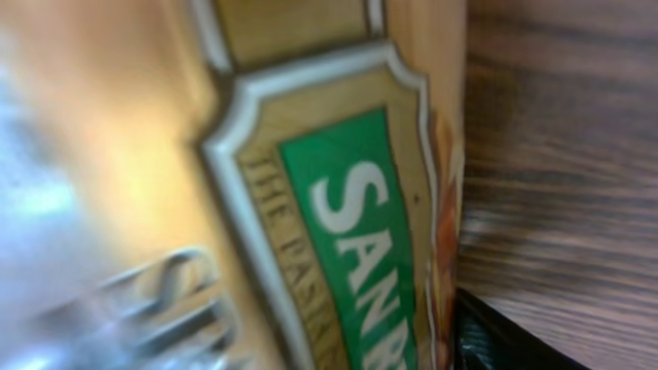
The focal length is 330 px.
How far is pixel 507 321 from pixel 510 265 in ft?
0.073

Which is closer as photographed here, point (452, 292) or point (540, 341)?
point (540, 341)

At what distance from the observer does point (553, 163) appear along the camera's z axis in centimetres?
7.3

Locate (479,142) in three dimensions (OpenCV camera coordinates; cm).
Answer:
(3.5, -0.9, 7.5)

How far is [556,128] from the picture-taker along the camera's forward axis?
0.070m

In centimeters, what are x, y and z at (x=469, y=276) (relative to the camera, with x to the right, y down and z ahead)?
(4.1, 2.7, 9.4)

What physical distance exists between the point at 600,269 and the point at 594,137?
1.45 inches

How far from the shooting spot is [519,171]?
0.076 metres

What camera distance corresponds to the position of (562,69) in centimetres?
6.4

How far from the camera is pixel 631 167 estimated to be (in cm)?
6.9

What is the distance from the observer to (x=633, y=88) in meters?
0.063

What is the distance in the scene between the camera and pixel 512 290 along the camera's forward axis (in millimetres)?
93

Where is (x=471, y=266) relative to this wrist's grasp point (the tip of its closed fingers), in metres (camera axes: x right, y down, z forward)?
(0.041, -0.012, -0.003)

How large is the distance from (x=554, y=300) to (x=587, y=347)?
2.1 cm

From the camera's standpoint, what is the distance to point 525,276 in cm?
9.0

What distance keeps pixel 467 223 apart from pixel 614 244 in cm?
3.3

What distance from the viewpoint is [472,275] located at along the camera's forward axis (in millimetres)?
94

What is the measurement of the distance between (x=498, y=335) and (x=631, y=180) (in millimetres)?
44

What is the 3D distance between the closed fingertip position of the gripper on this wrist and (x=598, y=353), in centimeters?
8.0

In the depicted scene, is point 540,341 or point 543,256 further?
point 543,256

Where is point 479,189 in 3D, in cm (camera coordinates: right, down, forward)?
(3.7, 0.2, 8.1)
